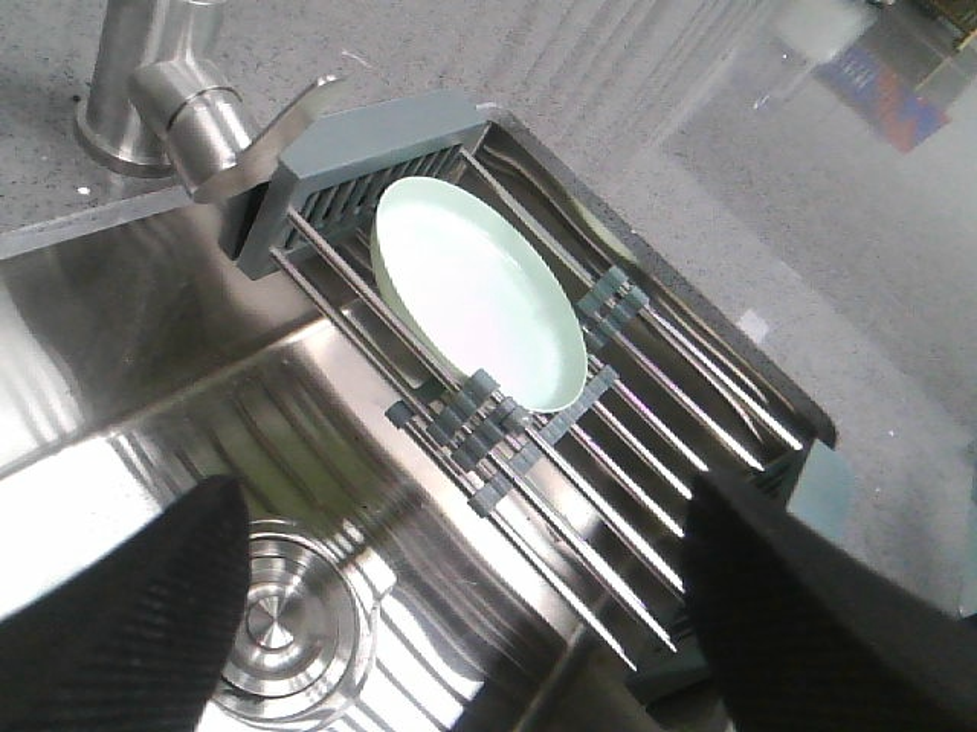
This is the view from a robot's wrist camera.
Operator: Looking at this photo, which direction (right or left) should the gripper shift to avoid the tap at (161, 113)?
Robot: right
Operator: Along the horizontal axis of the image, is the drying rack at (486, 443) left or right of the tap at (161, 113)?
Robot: right
